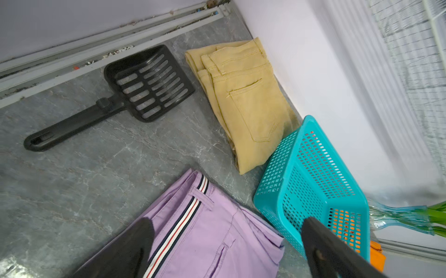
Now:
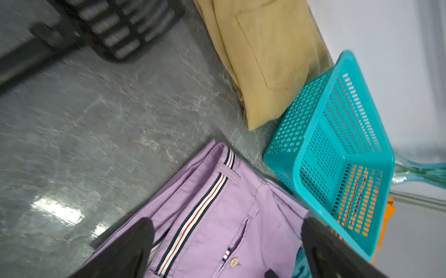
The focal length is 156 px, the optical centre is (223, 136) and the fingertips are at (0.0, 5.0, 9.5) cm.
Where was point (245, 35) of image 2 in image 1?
[235, 104]
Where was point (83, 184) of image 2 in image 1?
[100, 218]
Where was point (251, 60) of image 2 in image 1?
[240, 120]
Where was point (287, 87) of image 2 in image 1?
[268, 140]
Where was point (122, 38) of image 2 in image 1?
[149, 105]
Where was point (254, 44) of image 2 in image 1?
[242, 110]
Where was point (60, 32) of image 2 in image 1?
[112, 102]
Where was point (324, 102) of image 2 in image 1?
[296, 151]
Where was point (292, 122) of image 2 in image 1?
[275, 168]
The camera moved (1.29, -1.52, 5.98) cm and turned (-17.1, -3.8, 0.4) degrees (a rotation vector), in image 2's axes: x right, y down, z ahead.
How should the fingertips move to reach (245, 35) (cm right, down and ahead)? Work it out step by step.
Same point in image 1: (235, 104)
Lens distortion: small, but non-square pixels can throw off triangulation
Depth ≈ 23.7 cm
Right of the camera ≈ 3.4 cm
Down from the camera ≈ -14.5 cm
Offset = (right, down, depth) - fingertips = (3.4, -14.5, 23.7) - (0.0, 5.0, 9.5) = (3.4, -19.5, 14.2) cm
Is that point where the fingertips would close? no
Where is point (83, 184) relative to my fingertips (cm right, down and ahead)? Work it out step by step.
Same point in image 1: (100, 218)
Lens distortion: small
With the camera's turn undone = (100, 218) rotated by (17.1, 3.8, -0.4) degrees = (127, 164)
Shift in x = 127 - 83 = 44 px
Pixels from centre = 127 - 223 = -96 px
Depth = (focal length · move right - pixels from centre · move ahead) / shift = (156 · 1.29 - (-96) · 5.98) / 44 = (201.24 - (-574.08)) / 44 = 775.32 / 44 = 17.6 cm
Right of the camera ≈ -15.8 cm
Down from the camera ≈ 5.0 cm
Offset = (right, down, depth) - fingertips = (-15.8, 5.0, 17.6) - (0.0, 5.0, 9.5) = (-15.8, 0.0, 8.1) cm
Is that point where the fingertips would close? no
